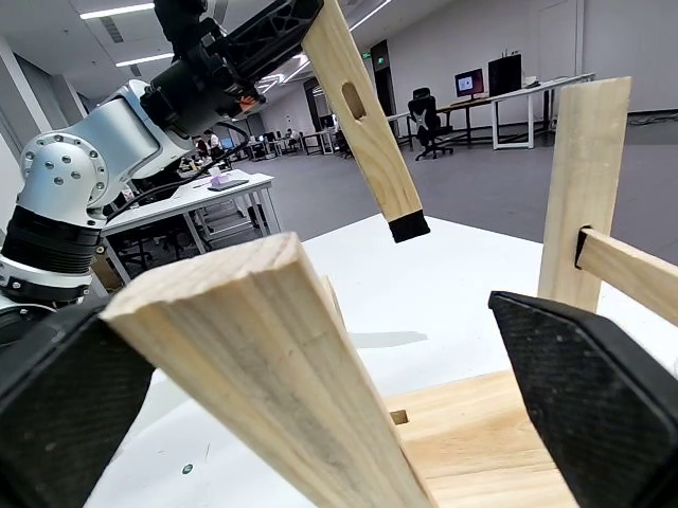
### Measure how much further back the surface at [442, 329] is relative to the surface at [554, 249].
Approximately 17 cm.

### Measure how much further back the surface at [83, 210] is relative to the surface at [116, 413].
Approximately 20 cm.

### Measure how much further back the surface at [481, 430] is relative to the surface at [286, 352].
Approximately 17 cm.

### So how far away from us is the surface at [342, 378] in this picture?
8 cm from the camera.

